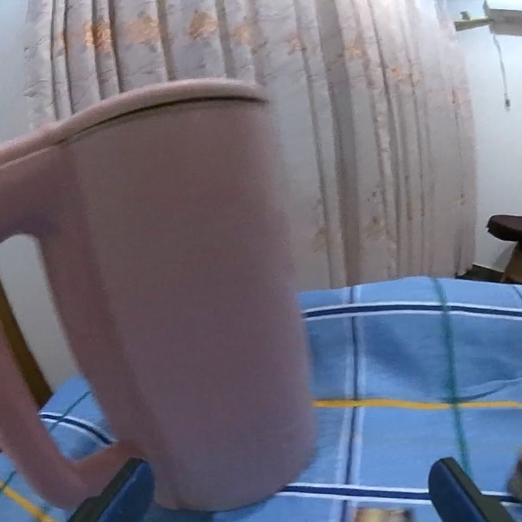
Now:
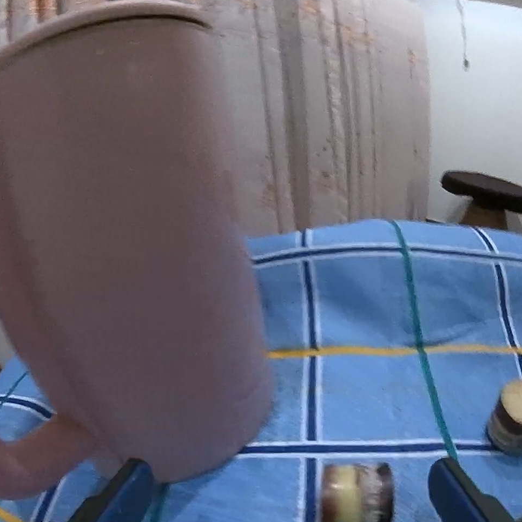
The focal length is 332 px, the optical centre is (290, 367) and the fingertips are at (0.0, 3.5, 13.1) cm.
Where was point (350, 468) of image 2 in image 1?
[378, 510]
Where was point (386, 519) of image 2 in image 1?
out of view
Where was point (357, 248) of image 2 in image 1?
[400, 306]
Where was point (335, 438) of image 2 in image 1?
[369, 483]
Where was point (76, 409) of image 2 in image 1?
[139, 439]
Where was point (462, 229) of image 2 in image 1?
[501, 286]
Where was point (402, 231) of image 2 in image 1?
[443, 290]
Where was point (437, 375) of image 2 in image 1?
[468, 429]
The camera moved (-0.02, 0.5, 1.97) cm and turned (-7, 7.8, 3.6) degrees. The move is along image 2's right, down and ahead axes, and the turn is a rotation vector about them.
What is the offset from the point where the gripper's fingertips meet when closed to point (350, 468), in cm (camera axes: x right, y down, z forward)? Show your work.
In image 1: (378, 510)
Lens distortion: too large to triangulate
Depth by eye: about 13.2 cm
Right of the camera: about 2.5 cm
Down from the camera: about 4.2 cm
From the fingertips = (right, down, depth) - fingertips = (2.5, 4.2, 13.2) - (0.0, 3.5, 13.1) = (2.5, 0.7, 0.1) cm
Between the fingers? maybe
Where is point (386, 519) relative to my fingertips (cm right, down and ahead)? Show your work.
In image 1: out of view, so can't triangulate
Depth by eye: about 11.8 cm
Right of the camera: about 3.8 cm
Down from the camera: about 6.1 cm
From the fingertips = (right, down, depth) - fingertips = (3.8, 6.1, 11.8) - (0.0, 3.5, 13.1) = (3.8, 2.6, -1.3) cm
Between the fingers? no
